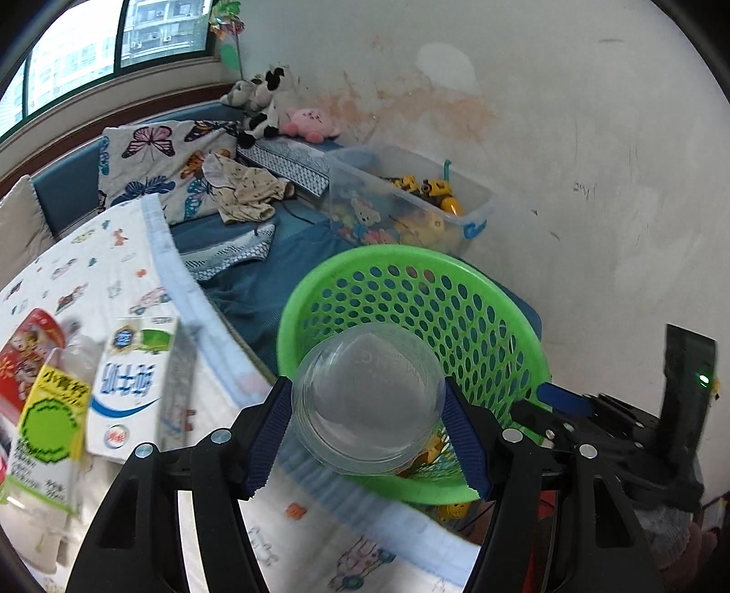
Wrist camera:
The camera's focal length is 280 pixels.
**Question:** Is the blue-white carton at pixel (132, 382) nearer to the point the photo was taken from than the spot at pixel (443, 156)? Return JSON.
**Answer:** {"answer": true}

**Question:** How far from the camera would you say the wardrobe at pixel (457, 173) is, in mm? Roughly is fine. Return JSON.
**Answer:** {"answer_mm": null}

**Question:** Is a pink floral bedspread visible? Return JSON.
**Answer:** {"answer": false}

